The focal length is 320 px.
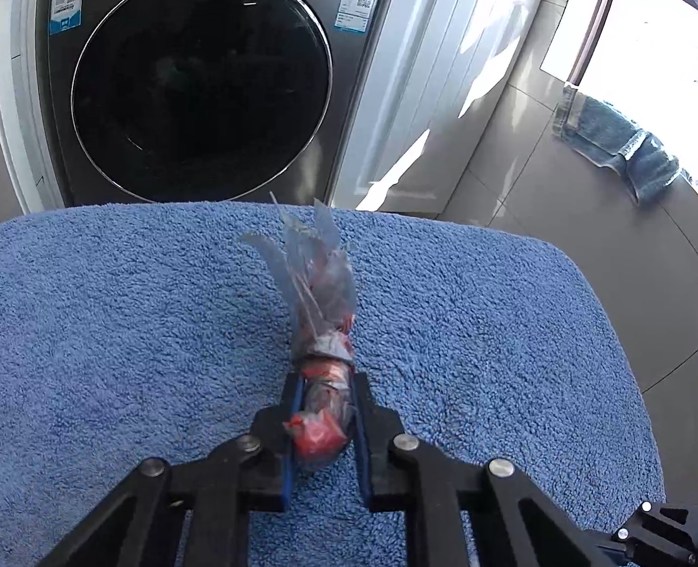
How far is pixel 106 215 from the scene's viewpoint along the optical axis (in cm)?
16.4

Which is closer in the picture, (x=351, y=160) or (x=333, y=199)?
(x=351, y=160)

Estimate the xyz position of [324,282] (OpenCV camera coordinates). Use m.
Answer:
(-0.010, -0.001, 0.133)

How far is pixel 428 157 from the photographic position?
79.1 centimetres

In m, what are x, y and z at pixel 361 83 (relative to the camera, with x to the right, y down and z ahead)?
(0.032, -0.410, 0.553)

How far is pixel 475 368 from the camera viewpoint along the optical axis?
16.4 centimetres

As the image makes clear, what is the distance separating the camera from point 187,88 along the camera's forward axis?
0.40 metres

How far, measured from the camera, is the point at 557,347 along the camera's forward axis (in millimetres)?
196

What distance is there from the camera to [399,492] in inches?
2.52

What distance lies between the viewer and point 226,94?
442 millimetres

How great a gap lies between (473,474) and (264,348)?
0.10 m

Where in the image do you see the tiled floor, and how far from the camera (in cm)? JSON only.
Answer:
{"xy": [589, 262], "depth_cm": 55.7}

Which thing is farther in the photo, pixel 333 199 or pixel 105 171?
pixel 333 199

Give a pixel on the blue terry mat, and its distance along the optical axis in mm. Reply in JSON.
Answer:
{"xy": [75, 344], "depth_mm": 109}

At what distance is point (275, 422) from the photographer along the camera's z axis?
0.283 feet

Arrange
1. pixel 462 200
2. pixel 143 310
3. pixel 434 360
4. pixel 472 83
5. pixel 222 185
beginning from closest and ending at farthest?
pixel 143 310 < pixel 434 360 < pixel 222 185 < pixel 472 83 < pixel 462 200

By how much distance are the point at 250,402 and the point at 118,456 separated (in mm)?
64

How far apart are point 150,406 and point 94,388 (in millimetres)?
31

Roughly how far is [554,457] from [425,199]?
0.87 m
